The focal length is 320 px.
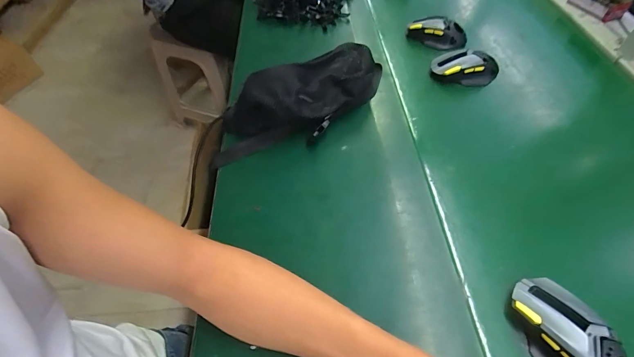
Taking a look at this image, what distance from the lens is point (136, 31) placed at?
1.809m

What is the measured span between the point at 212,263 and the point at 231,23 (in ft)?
3.013

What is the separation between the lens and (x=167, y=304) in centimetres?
63.4

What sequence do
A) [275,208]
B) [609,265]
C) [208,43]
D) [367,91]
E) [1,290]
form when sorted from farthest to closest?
[208,43] > [609,265] > [367,91] > [275,208] > [1,290]

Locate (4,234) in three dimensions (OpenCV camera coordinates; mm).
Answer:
(-184, 33, 191)

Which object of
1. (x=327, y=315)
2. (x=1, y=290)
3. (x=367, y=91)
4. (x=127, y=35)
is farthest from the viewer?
(x=127, y=35)

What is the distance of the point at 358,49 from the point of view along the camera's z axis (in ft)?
1.779

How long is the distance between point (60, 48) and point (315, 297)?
99.86 inches

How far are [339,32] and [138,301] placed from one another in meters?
0.677

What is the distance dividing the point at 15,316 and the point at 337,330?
9.31 inches

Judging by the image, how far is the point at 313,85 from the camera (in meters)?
0.483

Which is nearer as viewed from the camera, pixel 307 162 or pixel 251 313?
pixel 251 313

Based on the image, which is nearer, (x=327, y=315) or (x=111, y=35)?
(x=327, y=315)

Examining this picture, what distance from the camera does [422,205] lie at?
0.425m

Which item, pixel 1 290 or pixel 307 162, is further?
pixel 307 162

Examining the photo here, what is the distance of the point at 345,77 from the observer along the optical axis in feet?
1.646

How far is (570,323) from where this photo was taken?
0.303m

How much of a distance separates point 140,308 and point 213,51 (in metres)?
0.836

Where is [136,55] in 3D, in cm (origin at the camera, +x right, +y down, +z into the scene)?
(-100.2, -68.2, 179.7)

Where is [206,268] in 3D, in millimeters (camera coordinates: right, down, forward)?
(-104, 85, 307)

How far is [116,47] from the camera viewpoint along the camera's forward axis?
1.863 m

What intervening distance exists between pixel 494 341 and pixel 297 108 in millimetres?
368

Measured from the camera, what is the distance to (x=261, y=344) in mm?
321
